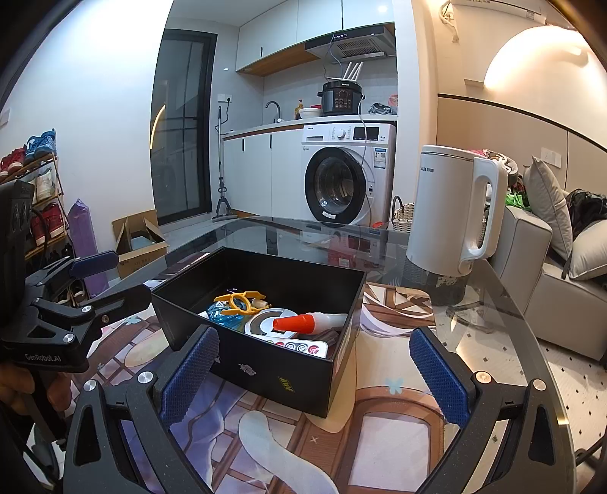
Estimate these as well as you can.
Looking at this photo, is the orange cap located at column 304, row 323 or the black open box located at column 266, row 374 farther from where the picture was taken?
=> That would be the orange cap.
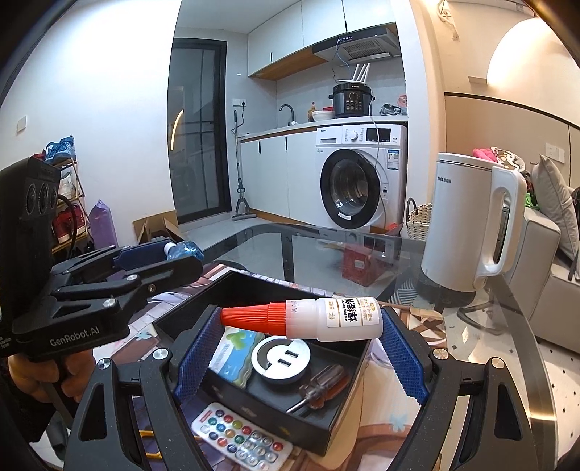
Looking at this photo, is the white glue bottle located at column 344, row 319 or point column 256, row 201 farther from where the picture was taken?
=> That would be point column 256, row 201.
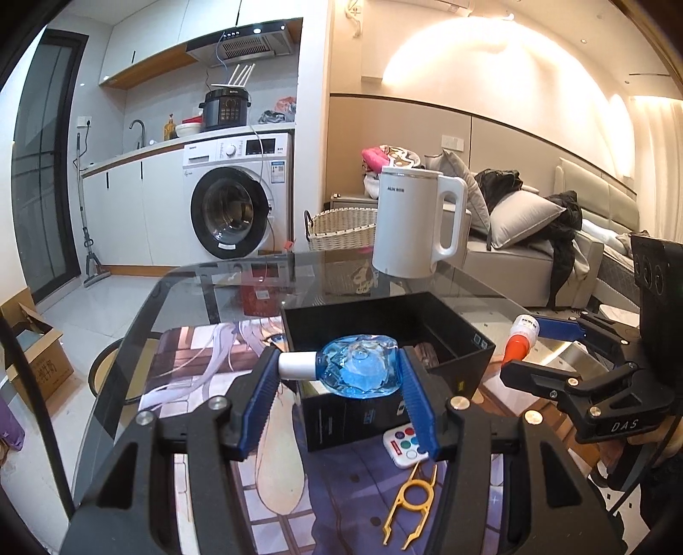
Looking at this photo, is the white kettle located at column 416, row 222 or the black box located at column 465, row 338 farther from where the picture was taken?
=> That would be the white kettle.
